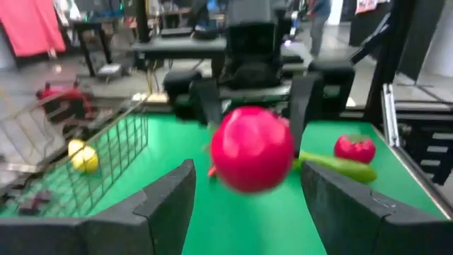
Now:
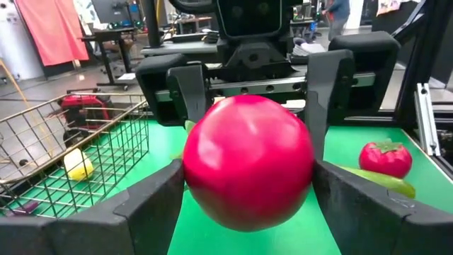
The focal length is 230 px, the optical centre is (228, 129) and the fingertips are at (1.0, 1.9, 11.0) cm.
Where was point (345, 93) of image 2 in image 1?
[318, 103]
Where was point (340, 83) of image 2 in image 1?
[314, 97]
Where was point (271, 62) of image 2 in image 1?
[265, 79]
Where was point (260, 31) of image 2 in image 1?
[258, 52]
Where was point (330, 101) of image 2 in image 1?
[307, 110]
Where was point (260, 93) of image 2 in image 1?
[257, 101]
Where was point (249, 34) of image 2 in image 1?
[249, 55]
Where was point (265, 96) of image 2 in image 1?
[262, 105]
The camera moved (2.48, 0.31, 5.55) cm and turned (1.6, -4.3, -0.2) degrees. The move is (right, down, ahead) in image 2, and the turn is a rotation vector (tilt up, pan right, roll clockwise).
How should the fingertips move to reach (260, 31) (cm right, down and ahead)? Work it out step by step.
Match in image 1: (258, 52)
Lens distortion: small
Corrected for the turn = (258, 52) rotated by (-1.6, 4.3, 0.2) degrees = (276, 58)
Shift in y = 58 - 31 = 27 px
Pixels from centre = 58 - 129 = -71 px
Depth = (focal length * move down - pixels from centre * move ahead) / shift = (230 * 0.31 - (-71) * 5.55) / 27 = (71.3 - (-394.05)) / 27 = 465.35 / 27 = 17.2 cm
Right of the camera = (x - centre x) * depth / focal length = (260 - 228) * 17.2 / 230 = 2.4 cm
Down from the camera = (y - centre y) * depth / focal length = (31 - 129) * 17.2 / 230 = -7.3 cm
Offset = (right, down, depth) - fingertips = (2.4, -7.3, 17.2) - (1.0, 1.9, 11.0) = (1.4, -9.2, 6.2) cm
Is that point where the fingertips would close? no
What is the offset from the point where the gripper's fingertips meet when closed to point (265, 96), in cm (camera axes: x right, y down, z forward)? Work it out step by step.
Match in image 1: (262, 105)
Lens distortion: small
Corrected for the turn = (262, 105) rotated by (-1.6, 4.3, 0.2) degrees = (280, 111)
Shift in x = 280 - 265 = 15 px
Pixels from centre = 280 - 228 = 52 px
Depth = (focal length * move right - pixels from centre * move ahead) / shift = (230 * 2.48 - 52 * 5.55) / 15 = (570.4 - 288.6) / 15 = 281.8 / 15 = 18.8 cm
Right of the camera = (x - centre x) * depth / focal length = (265 - 228) * 18.8 / 230 = 3.0 cm
Down from the camera = (y - centre y) * depth / focal length = (96 - 129) * 18.8 / 230 = -2.7 cm
Offset = (right, down, depth) - fingertips = (3.0, -2.7, 18.8) - (1.0, 1.9, 11.0) = (2.0, -4.6, 7.8) cm
Is that point where the fingertips would close? no
